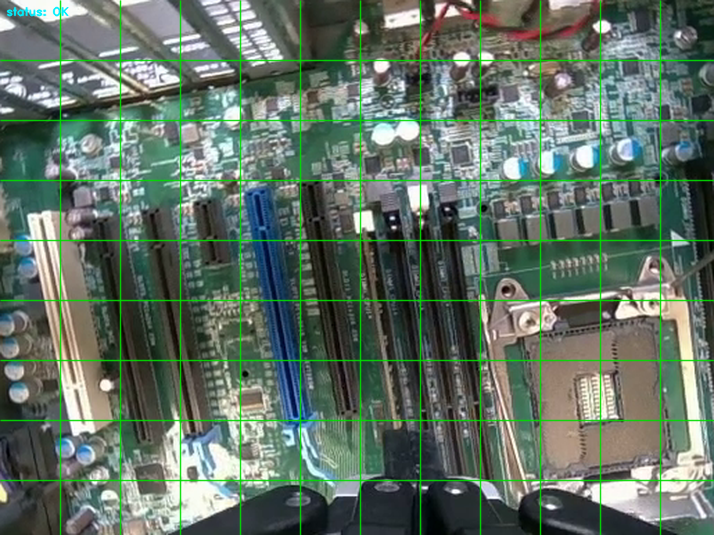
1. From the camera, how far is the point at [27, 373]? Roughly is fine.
Approximately 214 millimeters.
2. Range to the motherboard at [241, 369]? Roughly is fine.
Approximately 216 millimeters.
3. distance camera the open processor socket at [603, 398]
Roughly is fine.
Approximately 206 millimeters.
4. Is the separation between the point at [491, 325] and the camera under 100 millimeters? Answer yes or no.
No.
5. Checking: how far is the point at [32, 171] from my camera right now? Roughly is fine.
Approximately 217 millimeters.
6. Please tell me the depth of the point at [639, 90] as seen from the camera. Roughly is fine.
Approximately 202 millimeters.
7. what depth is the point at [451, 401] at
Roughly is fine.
Approximately 206 millimeters.
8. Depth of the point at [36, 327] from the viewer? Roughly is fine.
Approximately 217 millimeters.
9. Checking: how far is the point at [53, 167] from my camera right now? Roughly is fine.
Approximately 205 millimeters.
